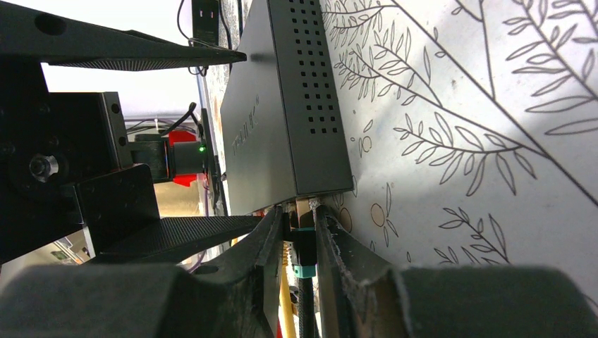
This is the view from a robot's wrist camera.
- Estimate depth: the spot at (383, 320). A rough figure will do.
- About 3 cm from the camera.
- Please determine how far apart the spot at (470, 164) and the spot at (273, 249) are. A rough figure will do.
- Approximately 6 cm.
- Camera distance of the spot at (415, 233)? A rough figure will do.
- 9 cm or so.
